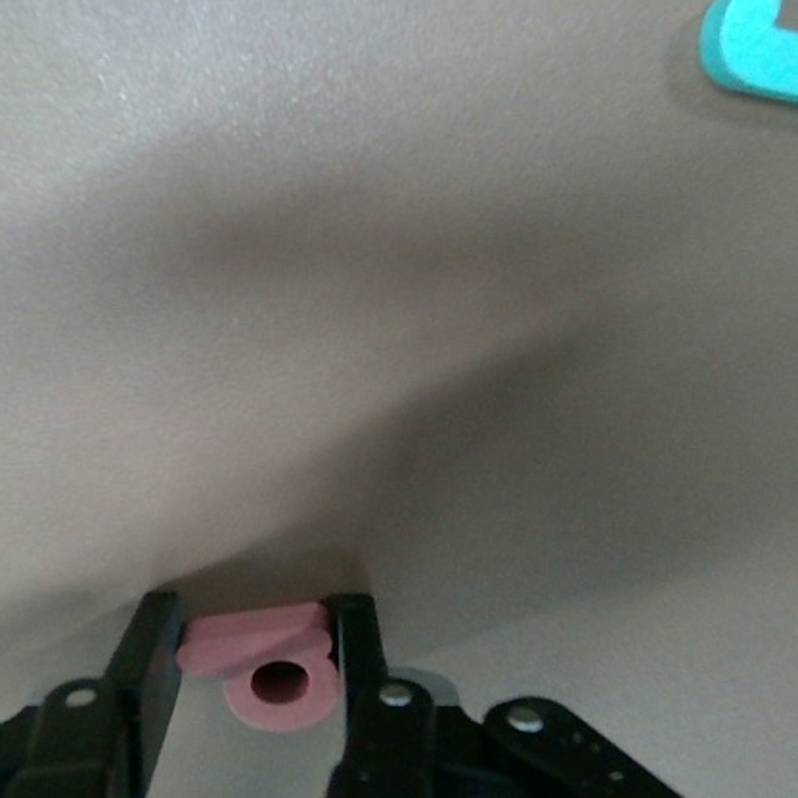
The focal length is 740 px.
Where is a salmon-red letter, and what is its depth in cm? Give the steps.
Location: (268, 672)
Edges: (250, 612), (266, 730)
Span in the image = sqrt((266 - 250)**2 + (730 - 612)**2) = 119 px
True span ~ 2.4 cm
Distance from the camera = focal length * true span / span in the image = 740 * 2.4 / 119 = 14.9 cm
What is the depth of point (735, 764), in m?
0.164
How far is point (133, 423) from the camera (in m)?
0.143
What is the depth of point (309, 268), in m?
0.136
